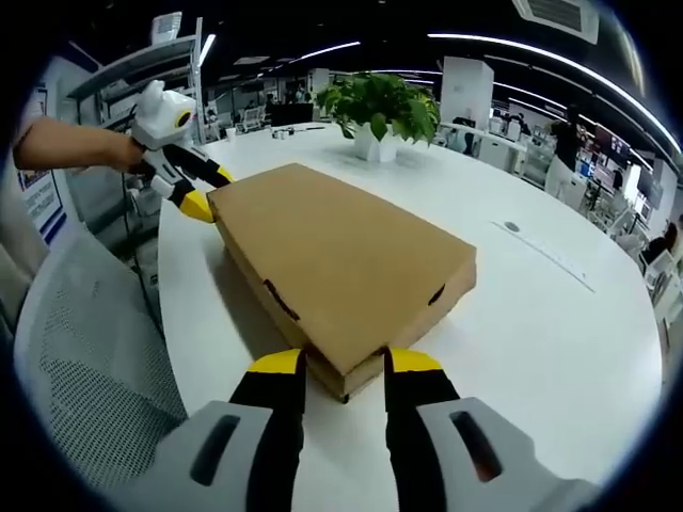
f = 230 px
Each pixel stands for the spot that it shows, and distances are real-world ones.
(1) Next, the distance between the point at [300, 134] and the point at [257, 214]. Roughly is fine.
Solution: 1.08m
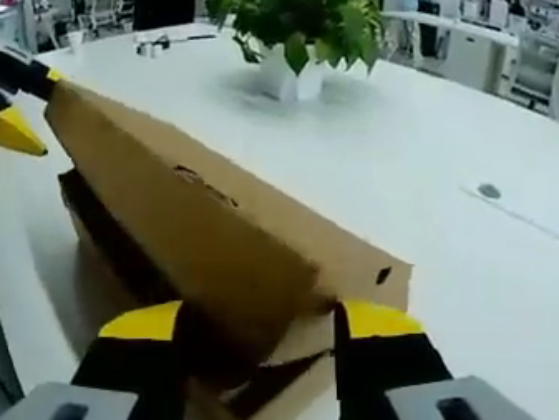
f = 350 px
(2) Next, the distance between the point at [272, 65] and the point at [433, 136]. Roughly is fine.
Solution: 0.36m
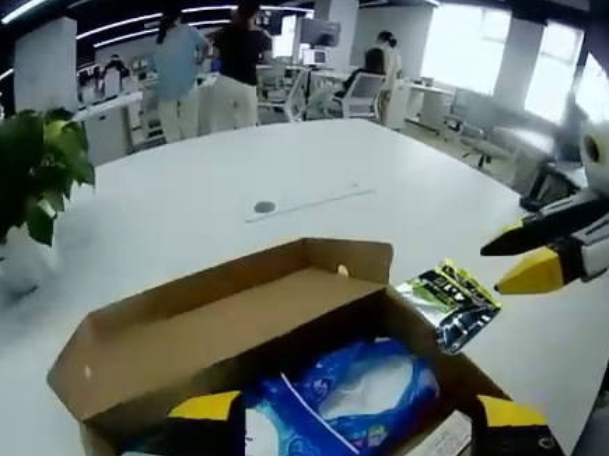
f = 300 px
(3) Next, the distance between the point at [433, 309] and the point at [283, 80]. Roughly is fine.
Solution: 4.67m
